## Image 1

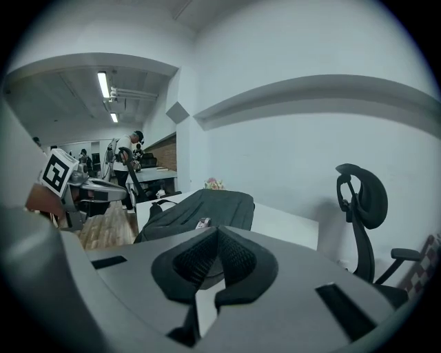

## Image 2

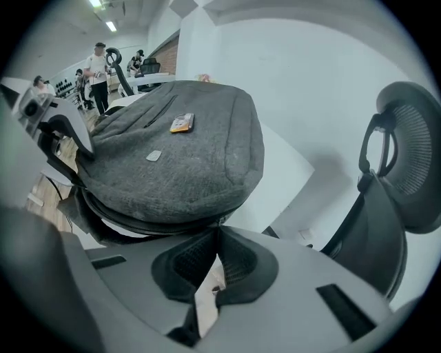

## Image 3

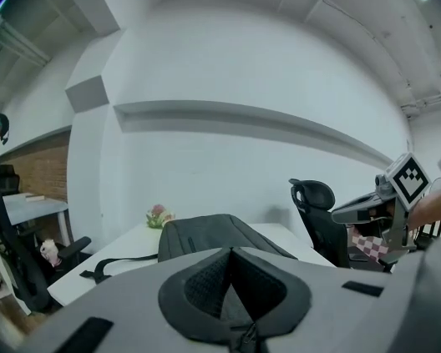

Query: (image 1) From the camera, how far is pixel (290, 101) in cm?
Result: approximately 52.0 centimeters
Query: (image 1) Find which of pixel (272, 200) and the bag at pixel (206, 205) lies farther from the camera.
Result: pixel (272, 200)
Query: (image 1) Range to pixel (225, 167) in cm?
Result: approximately 101.2 centimeters
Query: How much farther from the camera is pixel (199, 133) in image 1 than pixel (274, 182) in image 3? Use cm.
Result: 22.5 centimeters
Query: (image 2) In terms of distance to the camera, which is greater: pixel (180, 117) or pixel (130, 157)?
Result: pixel (180, 117)
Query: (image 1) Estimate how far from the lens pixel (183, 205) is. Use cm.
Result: approximately 44.6 centimeters
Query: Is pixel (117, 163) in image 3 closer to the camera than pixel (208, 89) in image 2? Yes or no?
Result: no
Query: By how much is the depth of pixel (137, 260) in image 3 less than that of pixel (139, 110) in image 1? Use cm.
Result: 291.2 centimeters
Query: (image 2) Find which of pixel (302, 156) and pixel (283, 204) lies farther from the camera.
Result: pixel (302, 156)
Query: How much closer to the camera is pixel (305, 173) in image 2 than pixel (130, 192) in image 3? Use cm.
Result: 57.7 centimeters
